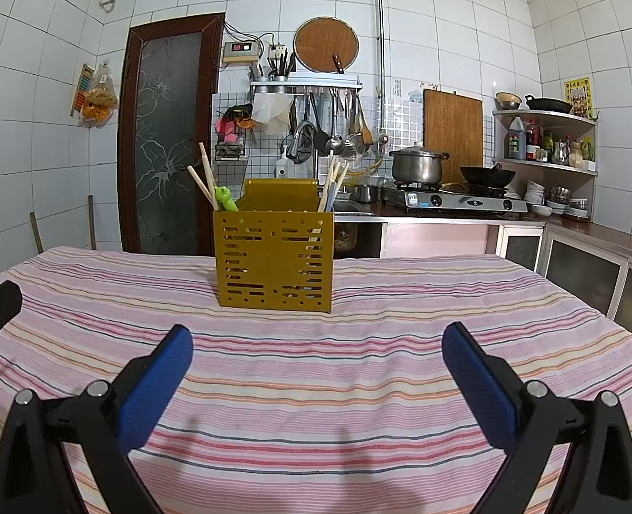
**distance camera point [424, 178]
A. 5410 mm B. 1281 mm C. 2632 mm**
B

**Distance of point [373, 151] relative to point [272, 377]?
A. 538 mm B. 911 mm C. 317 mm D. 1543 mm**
D

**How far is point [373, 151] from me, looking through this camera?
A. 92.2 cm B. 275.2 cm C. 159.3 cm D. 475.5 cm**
C

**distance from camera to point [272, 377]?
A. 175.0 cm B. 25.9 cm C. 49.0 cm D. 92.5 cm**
B

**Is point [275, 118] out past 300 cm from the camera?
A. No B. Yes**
A

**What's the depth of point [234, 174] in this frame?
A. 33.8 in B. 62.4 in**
B

